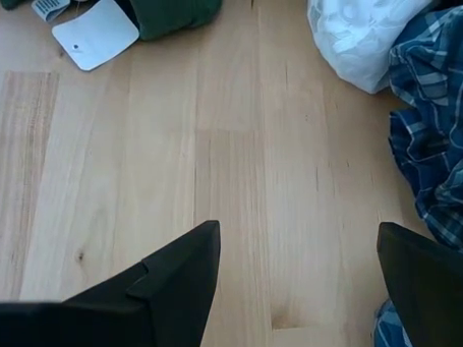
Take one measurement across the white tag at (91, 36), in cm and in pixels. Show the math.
True size ≈ 5.1 cm
Opposite edges: (67, 52), (126, 16)
Apparent size = √((126 - 67)² + (52 - 16)²) = 69 px
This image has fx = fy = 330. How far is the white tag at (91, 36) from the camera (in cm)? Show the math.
Depth = focal length · true size / apparent size = 330 · 5.1 / 69 = 24.4 cm
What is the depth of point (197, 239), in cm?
8.6
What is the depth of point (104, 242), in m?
0.20
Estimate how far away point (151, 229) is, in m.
0.21
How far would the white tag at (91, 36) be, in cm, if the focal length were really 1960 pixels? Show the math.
Depth = focal length · true size / apparent size = 1960 · 5.1 / 69 = 144.9 cm
